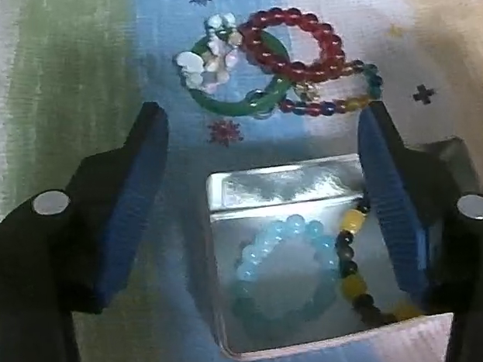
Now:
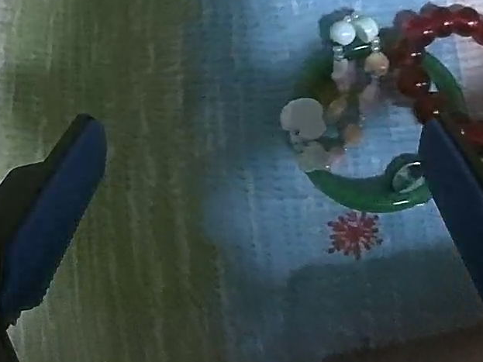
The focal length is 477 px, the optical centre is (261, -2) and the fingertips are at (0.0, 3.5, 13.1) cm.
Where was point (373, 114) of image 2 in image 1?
[235, 67]
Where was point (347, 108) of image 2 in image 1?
[219, 64]
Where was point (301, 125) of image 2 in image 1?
[187, 64]
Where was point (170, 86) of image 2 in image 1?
[117, 53]
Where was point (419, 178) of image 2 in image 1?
[265, 102]
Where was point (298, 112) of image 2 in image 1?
[185, 59]
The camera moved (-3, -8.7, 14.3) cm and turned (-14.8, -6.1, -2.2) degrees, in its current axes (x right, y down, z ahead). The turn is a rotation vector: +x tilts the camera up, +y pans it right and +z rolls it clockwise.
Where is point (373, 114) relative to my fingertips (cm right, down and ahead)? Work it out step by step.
Same point in image 1: (235, 67)
Lens distortion: small
Corrected for the turn = (235, 67) rotated by (14.8, 6.1, 2.2) degrees = (286, -57)
Disparity in y = -57 - 114 = -171 px
Pixels from centre = -57 - (-2) = -55 px
Depth = (focal length * move down - pixels from centre * move ahead) / disparity = (477 * (-8.7) - (-55) * 14.3) / (-171) = (-4149.9 - (-786.5)) / (-171) = -3363.4 / (-171) = 19.7 cm
Right of the camera ≈ 4.8 cm
Down from the camera ≈ 5.0 cm
From the fingertips = (right, down, depth) - fingertips = (4.8, 5.0, 19.7) - (0.0, 3.5, 13.1) = (4.8, 1.5, 6.6) cm
If I closed now, would that point be between the fingertips? no
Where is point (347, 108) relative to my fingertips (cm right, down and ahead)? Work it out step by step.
Same point in image 1: (219, 64)
Lens distortion: small
Corrected for the turn = (219, 64) rotated by (14.8, 6.1, 2.2) degrees = (270, -61)
Disparity in y = -61 - 108 = -169 px
Pixels from centre = -61 - (-2) = -59 px
Depth = (focal length * move down - pixels from centre * move ahead) / disparity = (477 * (-8.7) - (-59) * 14.3) / (-169) = (-4149.9 - (-843.7)) / (-169) = -3306.2 / (-169) = 19.6 cm
Right of the camera ≈ 3.6 cm
Down from the camera ≈ 4.7 cm
From the fingertips = (right, down, depth) - fingertips = (3.6, 4.7, 19.6) - (0.0, 3.5, 13.1) = (3.6, 1.2, 6.5) cm
If I closed now, would that point be between the fingertips? no
